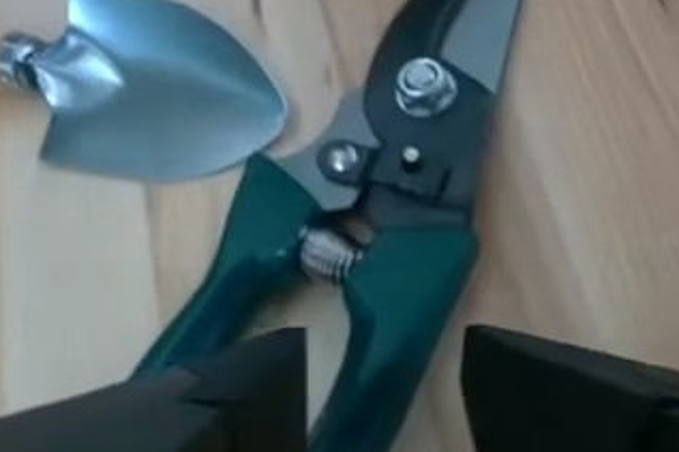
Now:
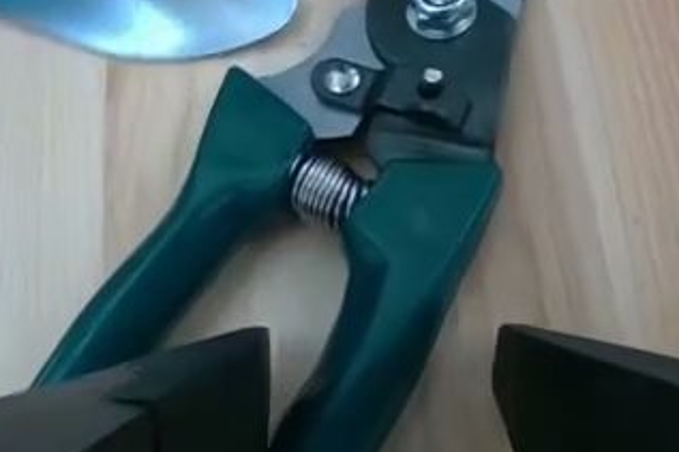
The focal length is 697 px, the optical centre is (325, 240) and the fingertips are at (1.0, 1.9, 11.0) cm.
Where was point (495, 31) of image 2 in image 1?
[474, 104]
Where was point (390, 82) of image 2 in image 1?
[380, 160]
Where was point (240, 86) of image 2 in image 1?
[259, 170]
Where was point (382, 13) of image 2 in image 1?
[375, 97]
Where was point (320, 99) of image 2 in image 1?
[325, 176]
